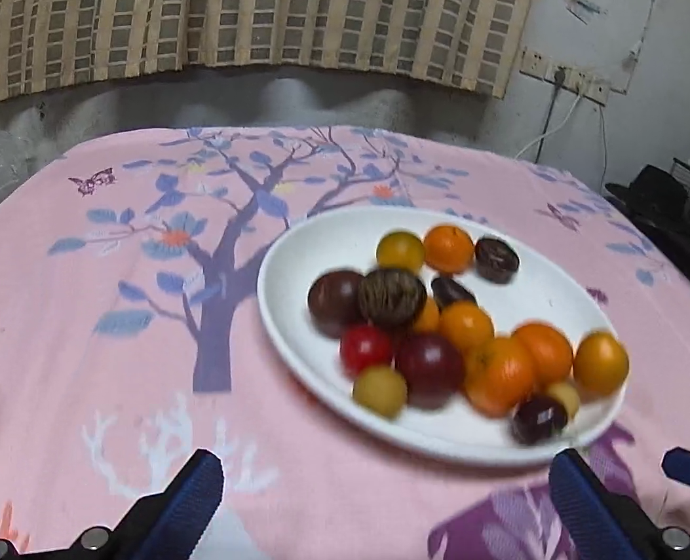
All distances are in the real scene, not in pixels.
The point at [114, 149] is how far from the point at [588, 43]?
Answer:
Estimated: 125.3 cm.
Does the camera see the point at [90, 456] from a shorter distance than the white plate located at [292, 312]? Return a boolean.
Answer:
True
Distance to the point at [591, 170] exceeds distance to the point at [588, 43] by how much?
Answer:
23.1 cm more distance.
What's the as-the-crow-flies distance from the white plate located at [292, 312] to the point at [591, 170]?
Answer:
I'd say 130.1 cm.
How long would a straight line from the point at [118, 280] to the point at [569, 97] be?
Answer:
Estimated: 126.7 cm.
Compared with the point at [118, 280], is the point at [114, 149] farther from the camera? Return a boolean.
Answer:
True
